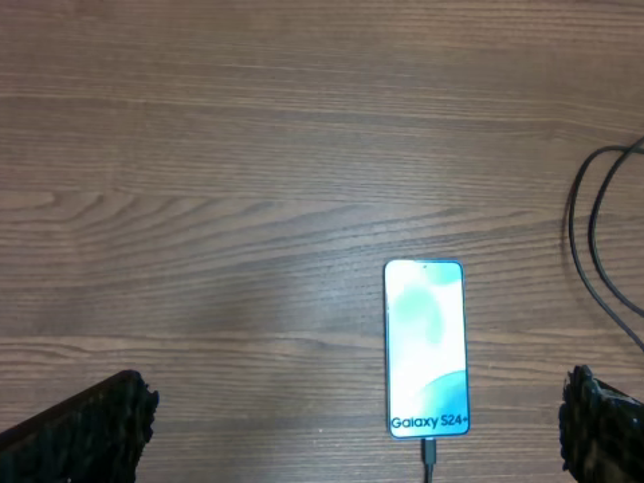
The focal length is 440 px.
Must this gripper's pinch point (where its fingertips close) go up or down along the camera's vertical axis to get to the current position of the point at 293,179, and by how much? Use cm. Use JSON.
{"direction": "up", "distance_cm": 9.3}

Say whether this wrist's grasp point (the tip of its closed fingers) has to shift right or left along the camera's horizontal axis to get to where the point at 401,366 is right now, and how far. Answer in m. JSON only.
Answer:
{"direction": "right", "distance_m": 0.064}

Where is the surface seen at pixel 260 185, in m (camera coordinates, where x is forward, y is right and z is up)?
(0.415, -0.056, 0.052)

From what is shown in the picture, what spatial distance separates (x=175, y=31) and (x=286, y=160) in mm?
167

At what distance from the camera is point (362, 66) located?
44.3cm

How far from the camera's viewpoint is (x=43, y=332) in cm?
38.1

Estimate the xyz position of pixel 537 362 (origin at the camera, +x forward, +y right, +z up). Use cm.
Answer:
(40.5, 20.9, -11.8)

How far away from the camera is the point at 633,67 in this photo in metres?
0.469

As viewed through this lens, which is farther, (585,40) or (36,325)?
(585,40)

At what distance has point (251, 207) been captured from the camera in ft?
1.347

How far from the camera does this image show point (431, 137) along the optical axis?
43.6cm

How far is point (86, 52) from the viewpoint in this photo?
42.5cm

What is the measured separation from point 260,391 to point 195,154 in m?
0.222

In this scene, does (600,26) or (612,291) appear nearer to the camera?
(612,291)

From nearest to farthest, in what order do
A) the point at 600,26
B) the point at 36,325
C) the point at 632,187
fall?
the point at 36,325
the point at 632,187
the point at 600,26

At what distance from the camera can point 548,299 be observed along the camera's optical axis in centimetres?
41.6

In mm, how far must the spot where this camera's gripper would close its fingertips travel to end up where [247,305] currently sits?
310

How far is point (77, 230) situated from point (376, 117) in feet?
0.959

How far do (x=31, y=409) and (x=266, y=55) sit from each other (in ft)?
1.221

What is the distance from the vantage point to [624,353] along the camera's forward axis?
412 millimetres

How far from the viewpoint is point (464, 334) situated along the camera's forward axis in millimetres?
396

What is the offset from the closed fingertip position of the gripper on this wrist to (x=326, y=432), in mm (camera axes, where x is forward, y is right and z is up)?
(287, -3, -134)

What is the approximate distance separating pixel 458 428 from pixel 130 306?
307 mm

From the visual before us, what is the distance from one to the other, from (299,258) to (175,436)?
0.597ft

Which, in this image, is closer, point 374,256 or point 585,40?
point 374,256

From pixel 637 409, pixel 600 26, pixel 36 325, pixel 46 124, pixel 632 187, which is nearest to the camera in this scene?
pixel 637 409

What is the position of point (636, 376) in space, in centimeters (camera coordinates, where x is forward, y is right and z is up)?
(40.9, 31.7, -13.6)
